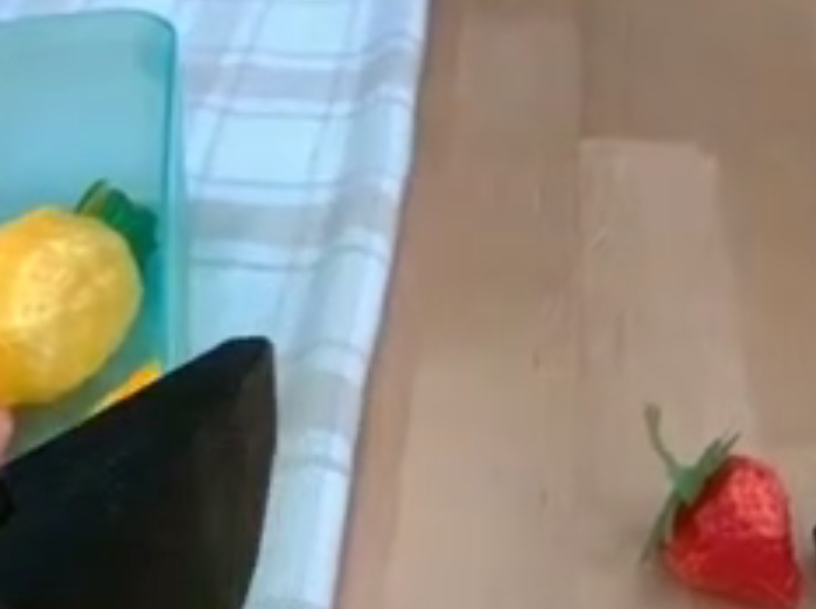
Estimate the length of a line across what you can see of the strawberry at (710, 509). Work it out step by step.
Actual size: about 2.8 cm
Edges: (663, 509), (786, 509)
Apparent size = 786 - 663 = 123 px
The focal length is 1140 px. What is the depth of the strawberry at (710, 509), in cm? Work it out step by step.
Depth = focal length * actual size / apparent size = 1140 * 2.8 / 123 = 26.0 cm
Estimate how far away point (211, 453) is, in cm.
8.8
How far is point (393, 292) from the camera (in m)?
0.346
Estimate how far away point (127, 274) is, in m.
0.302
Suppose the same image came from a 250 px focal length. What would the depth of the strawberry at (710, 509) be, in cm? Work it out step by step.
Depth = focal length * actual size / apparent size = 250 * 2.8 / 123 = 5.7 cm
